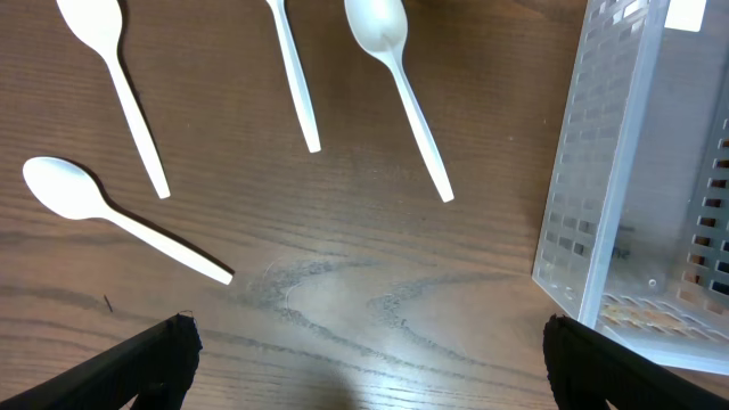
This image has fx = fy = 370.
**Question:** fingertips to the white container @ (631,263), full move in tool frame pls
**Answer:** 0.196m right; 0.086m down; 0.155m forward.

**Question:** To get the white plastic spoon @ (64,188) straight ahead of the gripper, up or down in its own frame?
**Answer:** Down.

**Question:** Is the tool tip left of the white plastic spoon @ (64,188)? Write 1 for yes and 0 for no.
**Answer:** 0

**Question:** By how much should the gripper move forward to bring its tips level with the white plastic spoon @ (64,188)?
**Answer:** 0.172m.

